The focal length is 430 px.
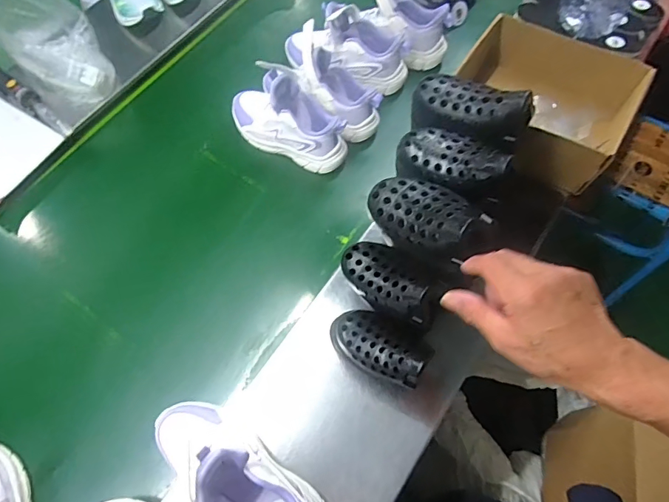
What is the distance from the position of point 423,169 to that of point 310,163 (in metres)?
0.266

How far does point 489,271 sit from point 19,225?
29.01 inches

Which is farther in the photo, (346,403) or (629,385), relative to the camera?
(346,403)

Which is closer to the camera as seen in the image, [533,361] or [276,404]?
[533,361]

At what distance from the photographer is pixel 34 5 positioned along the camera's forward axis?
2.467 ft

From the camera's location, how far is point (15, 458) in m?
0.559

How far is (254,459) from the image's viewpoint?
496 millimetres

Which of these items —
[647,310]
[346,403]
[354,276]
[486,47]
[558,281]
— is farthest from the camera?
[647,310]

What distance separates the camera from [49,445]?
57.8 cm

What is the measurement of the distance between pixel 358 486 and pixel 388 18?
0.774 meters

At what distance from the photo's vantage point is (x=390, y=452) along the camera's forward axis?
0.572 m

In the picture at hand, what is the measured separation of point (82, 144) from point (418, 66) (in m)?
0.663

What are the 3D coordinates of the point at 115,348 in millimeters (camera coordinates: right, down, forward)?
(-332, 148, 636)

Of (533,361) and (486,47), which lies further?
(486,47)

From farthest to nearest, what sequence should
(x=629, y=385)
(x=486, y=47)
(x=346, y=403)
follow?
(x=486, y=47) > (x=346, y=403) > (x=629, y=385)

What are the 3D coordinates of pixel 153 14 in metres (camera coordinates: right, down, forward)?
(-0.369, -0.481, 0.868)

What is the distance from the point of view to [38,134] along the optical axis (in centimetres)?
74.7

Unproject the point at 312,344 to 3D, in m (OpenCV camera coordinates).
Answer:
(-0.033, 0.134, 0.618)

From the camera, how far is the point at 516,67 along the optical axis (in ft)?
2.734

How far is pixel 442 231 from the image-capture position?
45.7 centimetres

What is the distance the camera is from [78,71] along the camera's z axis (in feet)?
2.538

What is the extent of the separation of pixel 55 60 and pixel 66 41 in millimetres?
44

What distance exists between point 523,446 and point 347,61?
38.56 inches
